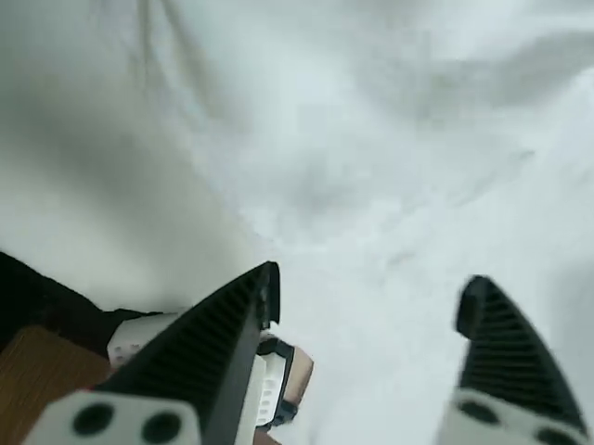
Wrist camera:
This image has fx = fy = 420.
point (122, 215) observed depth:
195 millimeters.
nearer item, point (543, 171) vs point (283, 319):
Point (543, 171).
extra camera distance point (326, 425) compared to point (575, 36):
151 millimeters.
point (161, 221) range from camera:
194 millimeters.
point (326, 425) / point (575, 36) distance:
255 millimeters.
point (543, 171) to point (283, 319) straight line:
141 millimeters.
